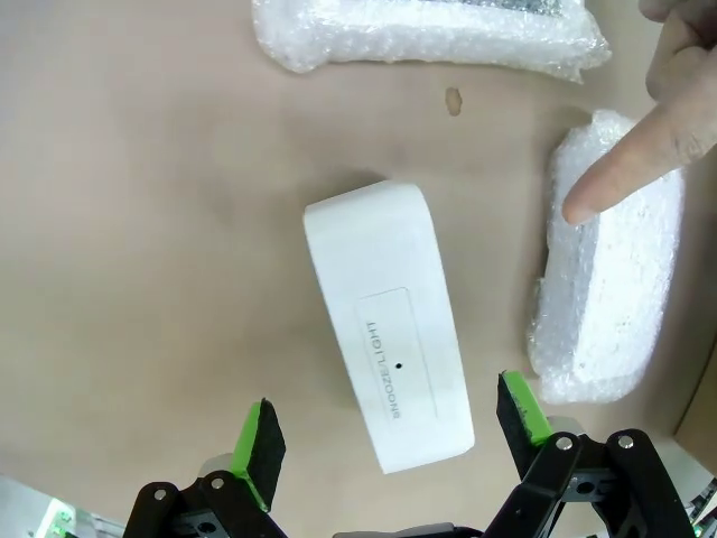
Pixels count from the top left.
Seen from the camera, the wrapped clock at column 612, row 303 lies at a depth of 19.0 cm.
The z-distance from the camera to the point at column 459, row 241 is 22.6 cm.
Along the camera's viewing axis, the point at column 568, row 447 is 8.6 cm out.
